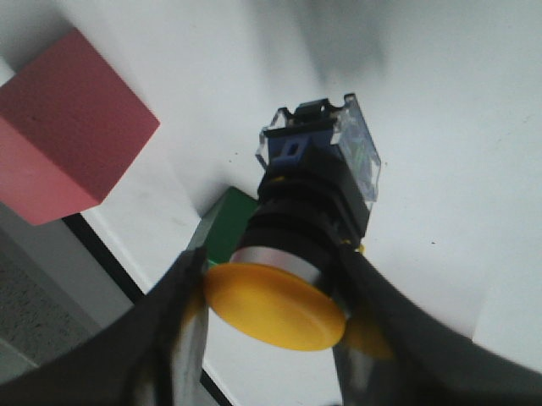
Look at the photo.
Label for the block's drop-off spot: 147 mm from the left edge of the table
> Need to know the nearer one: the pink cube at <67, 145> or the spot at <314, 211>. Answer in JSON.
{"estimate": "spot at <314, 211>"}
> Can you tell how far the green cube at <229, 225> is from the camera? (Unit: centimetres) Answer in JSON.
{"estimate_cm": 23.0}
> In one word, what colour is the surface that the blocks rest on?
White
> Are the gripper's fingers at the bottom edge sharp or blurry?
Blurry
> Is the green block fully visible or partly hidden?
The green block is partly hidden behind the object in front of it.
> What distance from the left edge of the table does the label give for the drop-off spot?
147 mm
